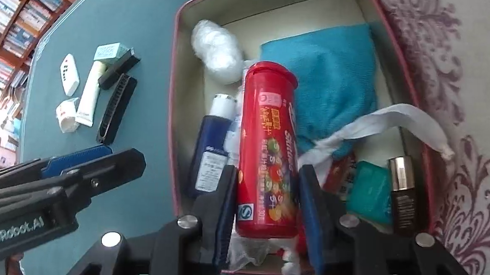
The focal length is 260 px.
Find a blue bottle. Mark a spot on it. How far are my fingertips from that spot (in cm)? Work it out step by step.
Where the fingertips would meet: pixel (268, 178), depth ≈ 12.9 cm
Blue bottle: pixel (210, 158), depth ≈ 18.2 cm
Ahead = object depth - fingertip depth = 18.2 - 12.9 = 5.3 cm
Right of the fingertips ≈ -4.1 cm
Down from the fingertips ≈ 0.1 cm
Straight-line distance = √(ahead² + right² + down²) = √(5.3² + (-4.1)² + 0.1²) = 6.7 cm
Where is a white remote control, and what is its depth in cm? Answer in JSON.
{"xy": [68, 68], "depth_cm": 39.1}
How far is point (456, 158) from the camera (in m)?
0.118
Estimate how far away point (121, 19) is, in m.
0.375
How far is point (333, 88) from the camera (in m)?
0.145
